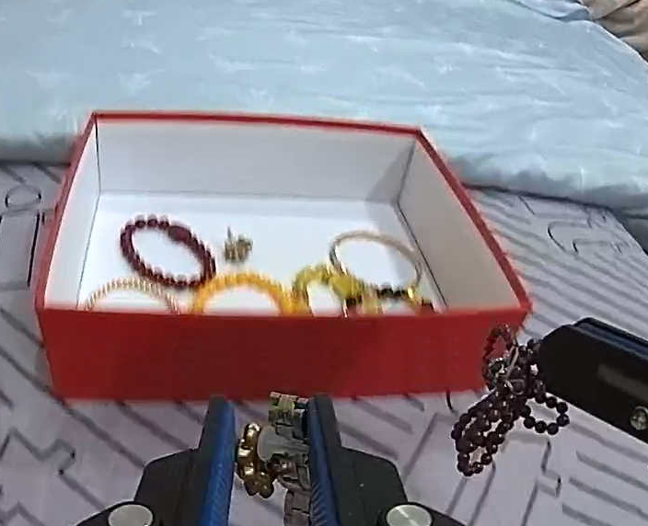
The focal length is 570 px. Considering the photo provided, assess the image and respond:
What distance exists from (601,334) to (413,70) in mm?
504

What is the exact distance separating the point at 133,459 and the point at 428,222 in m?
0.244

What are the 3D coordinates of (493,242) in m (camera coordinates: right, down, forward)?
(0.094, -0.011, 0.302)

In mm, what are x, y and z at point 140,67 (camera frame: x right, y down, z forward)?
(-161, -176, 466)

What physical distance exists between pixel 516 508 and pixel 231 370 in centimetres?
15.4

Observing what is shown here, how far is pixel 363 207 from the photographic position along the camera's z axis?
0.417 m

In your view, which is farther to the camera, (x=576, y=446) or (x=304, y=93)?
(x=304, y=93)

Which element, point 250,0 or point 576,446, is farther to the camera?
point 250,0

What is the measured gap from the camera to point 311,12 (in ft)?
2.258

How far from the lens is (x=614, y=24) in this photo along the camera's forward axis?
110.7 cm

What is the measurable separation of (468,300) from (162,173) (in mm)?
217

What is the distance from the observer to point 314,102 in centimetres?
46.6

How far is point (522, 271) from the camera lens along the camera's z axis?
391mm

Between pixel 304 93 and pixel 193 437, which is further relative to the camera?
pixel 304 93

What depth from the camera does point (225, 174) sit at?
384mm

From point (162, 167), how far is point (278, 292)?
0.125 metres

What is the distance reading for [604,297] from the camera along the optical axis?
0.386 metres

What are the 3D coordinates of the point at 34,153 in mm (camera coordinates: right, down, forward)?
(-211, -82, 371)

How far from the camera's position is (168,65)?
47.7 centimetres

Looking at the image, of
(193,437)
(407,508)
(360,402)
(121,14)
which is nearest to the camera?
(407,508)

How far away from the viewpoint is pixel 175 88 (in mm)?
443

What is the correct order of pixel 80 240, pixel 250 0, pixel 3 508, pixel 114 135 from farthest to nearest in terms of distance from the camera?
1. pixel 250 0
2. pixel 114 135
3. pixel 80 240
4. pixel 3 508

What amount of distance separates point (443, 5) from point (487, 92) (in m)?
0.414
